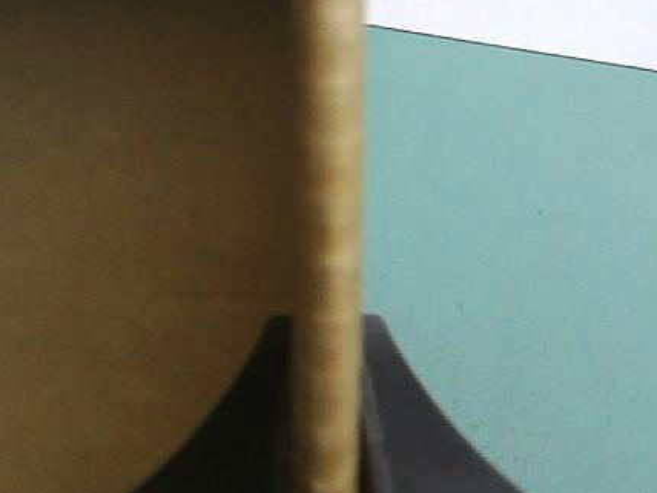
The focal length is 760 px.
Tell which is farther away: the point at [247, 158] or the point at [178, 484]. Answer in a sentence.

Of the point at [247, 158] and the point at [178, 484], the one sitting further away is the point at [247, 158].

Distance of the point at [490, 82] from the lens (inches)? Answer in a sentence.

Relative to the camera, the point at [490, 82] sits at a depth of 21.4 in.

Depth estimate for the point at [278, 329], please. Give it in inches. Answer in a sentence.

Looking through the camera, the point at [278, 329] is about 4.5 in away.

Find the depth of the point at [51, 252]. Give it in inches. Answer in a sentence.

From the viewpoint of this photo, the point at [51, 252] is 7.2 in away.

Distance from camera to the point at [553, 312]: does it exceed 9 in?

yes

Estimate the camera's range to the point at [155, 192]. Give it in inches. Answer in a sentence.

The distance between the lens and the point at [155, 192] is 7.0 in.

